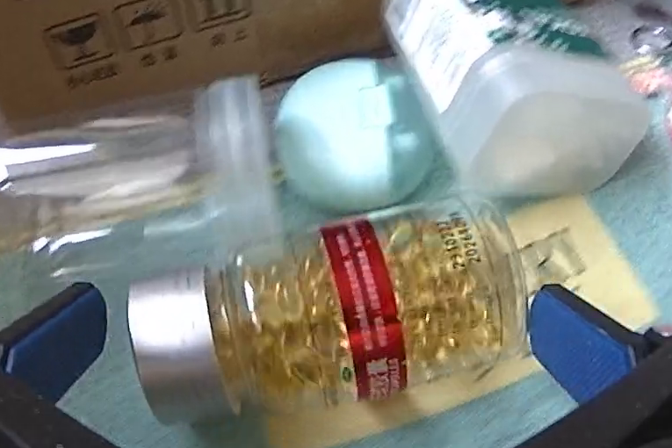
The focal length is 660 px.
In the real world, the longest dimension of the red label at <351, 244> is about 0.044 meters.
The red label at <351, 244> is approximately 0.012 meters in width.
